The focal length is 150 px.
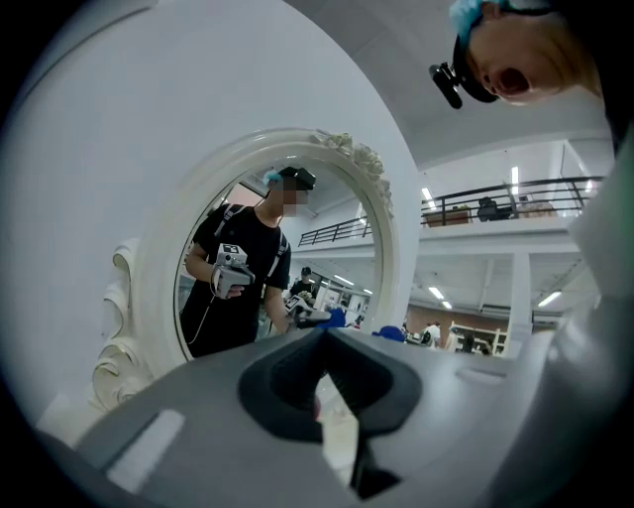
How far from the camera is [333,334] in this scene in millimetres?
96

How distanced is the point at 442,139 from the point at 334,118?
162.49 inches

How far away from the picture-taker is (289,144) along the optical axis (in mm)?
229

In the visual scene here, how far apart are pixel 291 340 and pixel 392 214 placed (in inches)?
16.24

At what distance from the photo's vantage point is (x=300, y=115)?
0.255 metres

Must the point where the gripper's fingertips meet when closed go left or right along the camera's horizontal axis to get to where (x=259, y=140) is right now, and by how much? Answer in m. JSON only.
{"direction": "left", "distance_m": 0.109}

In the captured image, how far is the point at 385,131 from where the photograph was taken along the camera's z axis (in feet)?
1.731

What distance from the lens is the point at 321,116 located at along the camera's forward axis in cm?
28.9

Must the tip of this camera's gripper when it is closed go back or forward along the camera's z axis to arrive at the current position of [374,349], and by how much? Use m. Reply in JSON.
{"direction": "back", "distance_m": 0.041}

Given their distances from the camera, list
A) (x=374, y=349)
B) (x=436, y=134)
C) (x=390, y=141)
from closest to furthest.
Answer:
(x=374, y=349) → (x=390, y=141) → (x=436, y=134)

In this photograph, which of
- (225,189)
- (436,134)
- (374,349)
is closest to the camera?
(374,349)

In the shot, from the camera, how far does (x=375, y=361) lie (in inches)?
2.36

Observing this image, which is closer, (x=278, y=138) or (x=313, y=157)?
(x=278, y=138)

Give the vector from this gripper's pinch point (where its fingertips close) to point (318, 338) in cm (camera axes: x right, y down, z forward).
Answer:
(-1.0, 0.6, -1.3)

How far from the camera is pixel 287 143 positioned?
0.745ft

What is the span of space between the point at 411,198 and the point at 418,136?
3.803m

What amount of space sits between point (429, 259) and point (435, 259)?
11.8 centimetres

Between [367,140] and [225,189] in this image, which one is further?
[367,140]

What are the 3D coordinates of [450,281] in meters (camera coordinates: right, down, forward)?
(3.553, 0.759, 3.370)

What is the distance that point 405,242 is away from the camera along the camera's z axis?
55.4 cm

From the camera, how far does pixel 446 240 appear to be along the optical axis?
6.790 feet

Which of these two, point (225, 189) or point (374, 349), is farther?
point (225, 189)

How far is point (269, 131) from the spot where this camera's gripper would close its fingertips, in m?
0.298

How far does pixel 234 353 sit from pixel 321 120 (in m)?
0.433

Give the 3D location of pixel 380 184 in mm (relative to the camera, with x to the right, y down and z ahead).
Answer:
(157, -187, 364)

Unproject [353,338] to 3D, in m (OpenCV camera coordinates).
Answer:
(0.020, 0.054, 0.087)

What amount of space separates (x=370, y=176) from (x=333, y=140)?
0.132 metres
